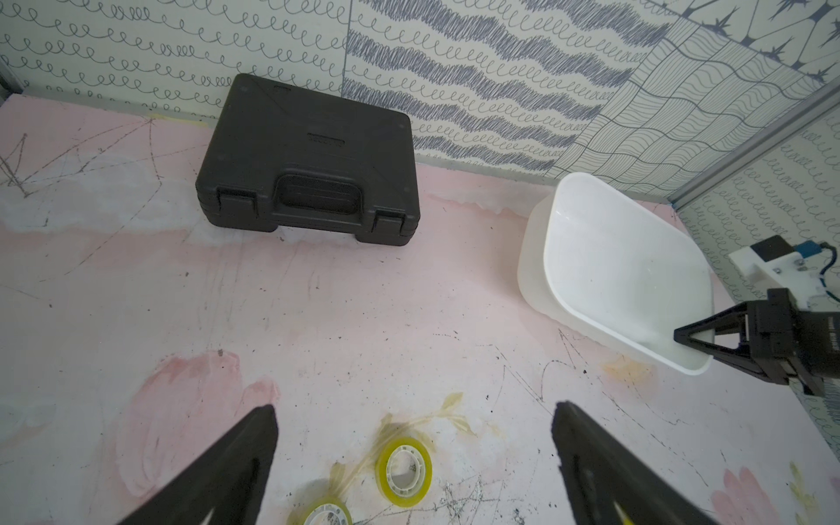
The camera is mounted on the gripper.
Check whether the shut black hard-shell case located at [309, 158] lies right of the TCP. no
